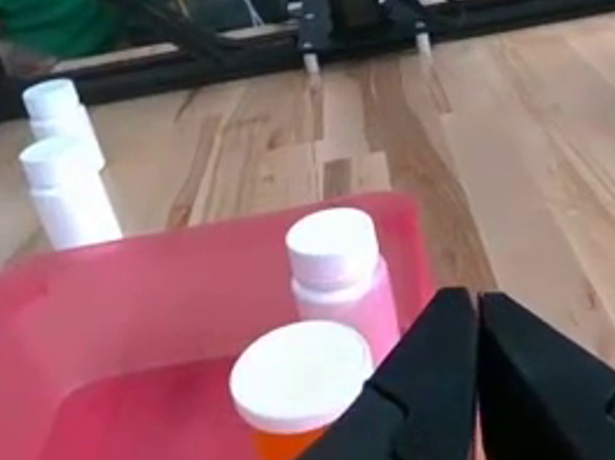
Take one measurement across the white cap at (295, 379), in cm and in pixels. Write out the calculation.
Physical size ~ 4.4 cm
Edges: (235, 400), (371, 355)
Apparent size = sqrt((371 - 235)**2 + (400 - 355)**2) = 143 px
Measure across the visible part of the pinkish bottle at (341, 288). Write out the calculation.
Physical size ~ 4.0 cm
Edges: (296, 298), (390, 278)
Apparent size = sqrt((390 - 296)**2 + (298 - 278)**2) = 96 px
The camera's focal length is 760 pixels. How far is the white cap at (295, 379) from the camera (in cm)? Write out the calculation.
Distance = focal length * physical size / apparent size = 760 * 4.4 / 143 = 23.4 cm
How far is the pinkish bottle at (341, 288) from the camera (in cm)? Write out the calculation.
Distance = focal length * physical size / apparent size = 760 * 4.0 / 96 = 31.7 cm
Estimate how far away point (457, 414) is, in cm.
6.7
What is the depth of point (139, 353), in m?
0.356
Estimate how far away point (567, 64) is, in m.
0.651
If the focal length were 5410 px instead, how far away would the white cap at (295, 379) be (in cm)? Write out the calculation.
Distance = focal length * physical size / apparent size = 5410 * 4.4 / 143 = 166.5 cm
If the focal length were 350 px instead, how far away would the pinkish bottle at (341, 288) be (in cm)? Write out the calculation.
Distance = focal length * physical size / apparent size = 350 * 4.0 / 96 = 14.6 cm
